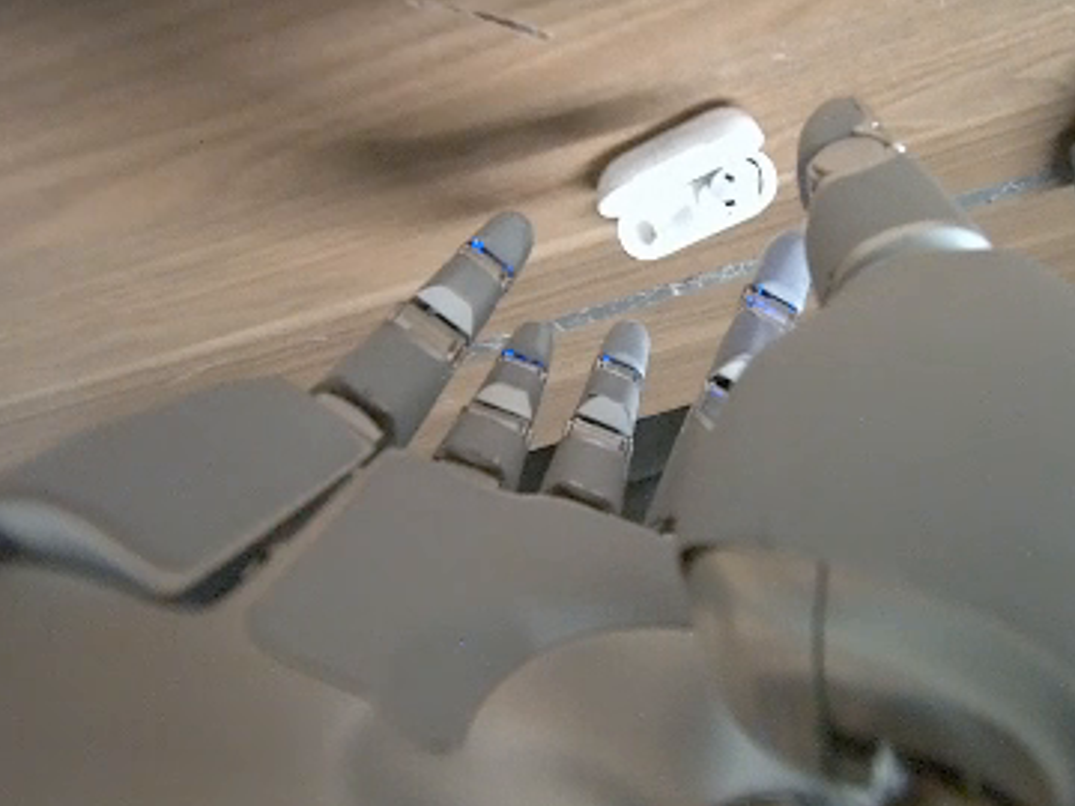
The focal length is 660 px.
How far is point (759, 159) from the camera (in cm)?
23.8
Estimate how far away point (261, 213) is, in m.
0.216
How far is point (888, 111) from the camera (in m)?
0.253
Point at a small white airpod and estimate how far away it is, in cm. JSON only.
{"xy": [691, 183], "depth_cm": 24.1}
